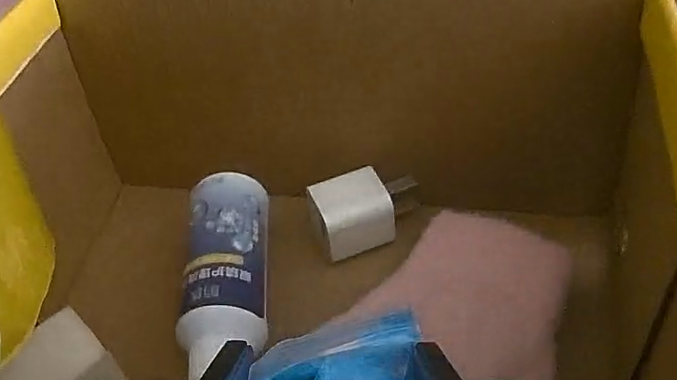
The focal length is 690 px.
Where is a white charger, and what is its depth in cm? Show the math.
Location: (351, 207)
Opposite edges: (353, 171), (378, 246)
Apparent size = sqrt((378 - 353)**2 + (246 - 171)**2) = 79 px
Actual size ~ 3.2 cm
Distance = focal length * actual size / apparent size = 690 * 3.2 / 79 = 27.9 cm
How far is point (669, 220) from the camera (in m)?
0.175
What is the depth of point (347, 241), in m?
0.272
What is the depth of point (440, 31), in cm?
23.7
